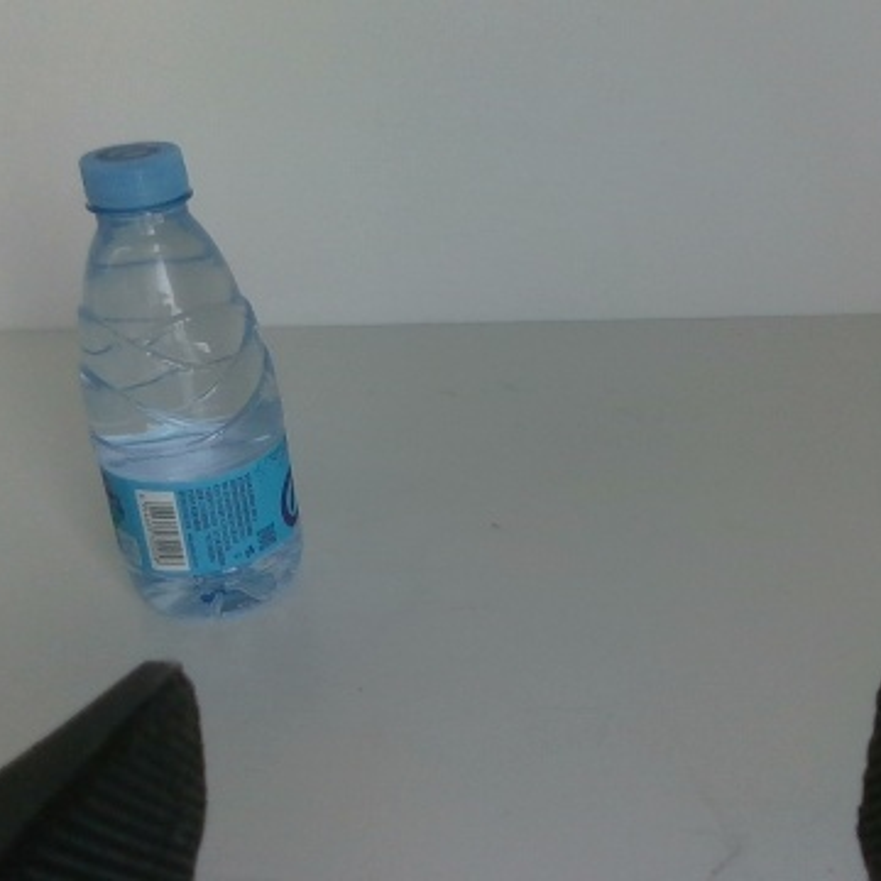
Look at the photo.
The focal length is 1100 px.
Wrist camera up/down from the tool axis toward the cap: up
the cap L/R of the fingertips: left
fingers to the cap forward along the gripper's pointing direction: 239 mm
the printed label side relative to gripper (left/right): left
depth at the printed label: 385 mm
